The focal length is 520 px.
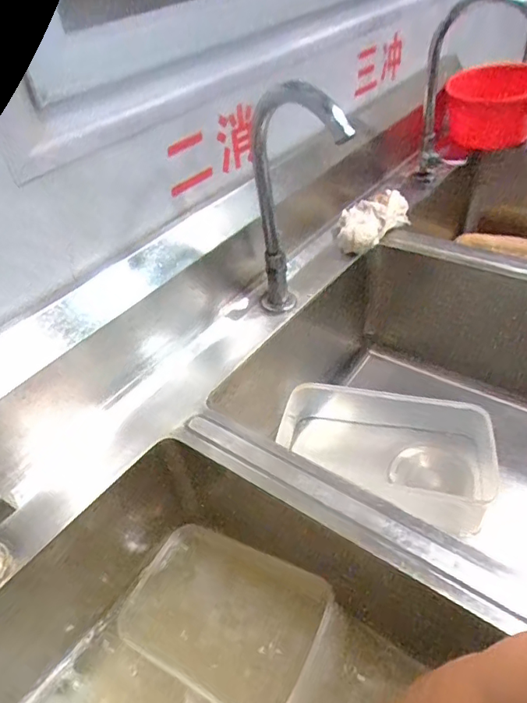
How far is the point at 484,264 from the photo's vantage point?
727 millimetres

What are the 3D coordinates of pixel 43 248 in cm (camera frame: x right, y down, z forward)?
(-21.3, -10.0, 50.4)

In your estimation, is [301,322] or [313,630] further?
[301,322]

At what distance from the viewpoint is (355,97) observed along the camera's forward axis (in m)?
0.87

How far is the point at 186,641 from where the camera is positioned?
21.27 inches

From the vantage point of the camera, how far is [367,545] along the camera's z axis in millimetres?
429

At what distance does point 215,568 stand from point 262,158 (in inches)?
18.12

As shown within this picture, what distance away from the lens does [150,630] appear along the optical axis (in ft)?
1.81

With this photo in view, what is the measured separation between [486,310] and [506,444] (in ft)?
0.64

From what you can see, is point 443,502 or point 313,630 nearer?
point 313,630

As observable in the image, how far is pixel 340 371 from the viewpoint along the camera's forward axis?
0.92 metres

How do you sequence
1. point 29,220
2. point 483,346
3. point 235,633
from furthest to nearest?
point 483,346
point 235,633
point 29,220

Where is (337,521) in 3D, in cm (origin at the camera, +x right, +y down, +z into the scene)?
(6.3, 14.5, 44.5)

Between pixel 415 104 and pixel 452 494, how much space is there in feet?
2.06

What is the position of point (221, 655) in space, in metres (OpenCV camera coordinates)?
(-0.043, 0.306, 0.526)

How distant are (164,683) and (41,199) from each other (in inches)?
19.09

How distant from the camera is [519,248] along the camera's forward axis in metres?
1.10

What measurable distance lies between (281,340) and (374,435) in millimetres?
239

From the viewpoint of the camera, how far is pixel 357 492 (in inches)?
18.21

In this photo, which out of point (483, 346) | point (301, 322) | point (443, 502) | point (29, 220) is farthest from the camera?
point (301, 322)

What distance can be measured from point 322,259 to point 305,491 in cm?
45.8

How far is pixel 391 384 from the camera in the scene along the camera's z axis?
2.885 feet

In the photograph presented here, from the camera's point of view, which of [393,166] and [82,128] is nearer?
[82,128]
